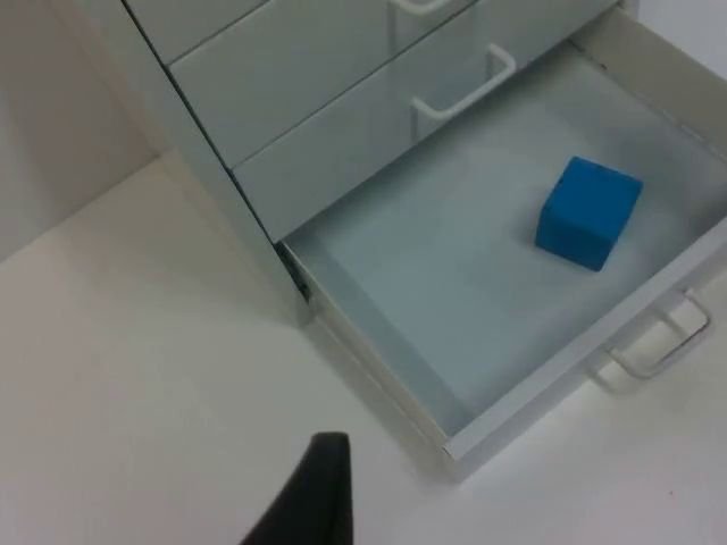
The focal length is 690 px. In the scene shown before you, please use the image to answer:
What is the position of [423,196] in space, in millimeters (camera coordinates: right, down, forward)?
(45, -72, 570)

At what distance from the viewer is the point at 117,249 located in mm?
615

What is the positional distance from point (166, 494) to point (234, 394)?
0.267ft

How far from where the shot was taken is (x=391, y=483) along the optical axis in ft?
1.491

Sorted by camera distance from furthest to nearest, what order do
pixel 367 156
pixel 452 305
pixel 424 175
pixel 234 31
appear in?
pixel 424 175, pixel 452 305, pixel 367 156, pixel 234 31

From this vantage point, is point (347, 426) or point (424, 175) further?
point (424, 175)

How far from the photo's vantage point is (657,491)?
41.9 cm

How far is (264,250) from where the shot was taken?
0.454 metres

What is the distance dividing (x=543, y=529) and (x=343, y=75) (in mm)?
293

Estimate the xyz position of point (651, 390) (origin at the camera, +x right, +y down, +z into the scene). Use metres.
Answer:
(0.182, 0.067, 0.451)

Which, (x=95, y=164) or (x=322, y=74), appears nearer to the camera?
(x=322, y=74)

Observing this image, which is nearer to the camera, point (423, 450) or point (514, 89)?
point (423, 450)

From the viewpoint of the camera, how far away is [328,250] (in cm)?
56.2

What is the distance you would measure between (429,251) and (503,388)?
127 millimetres

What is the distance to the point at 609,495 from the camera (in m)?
0.423

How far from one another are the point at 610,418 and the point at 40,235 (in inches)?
20.07

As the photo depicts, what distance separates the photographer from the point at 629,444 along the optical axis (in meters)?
0.436

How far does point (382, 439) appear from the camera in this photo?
1.546 feet

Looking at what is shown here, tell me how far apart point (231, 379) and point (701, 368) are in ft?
1.065

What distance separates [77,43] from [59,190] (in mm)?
139

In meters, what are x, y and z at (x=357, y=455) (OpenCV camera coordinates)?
(-0.007, 0.115, 0.469)

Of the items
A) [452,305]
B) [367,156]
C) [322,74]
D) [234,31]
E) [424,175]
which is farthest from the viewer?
[424,175]

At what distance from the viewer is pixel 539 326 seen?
0.490m
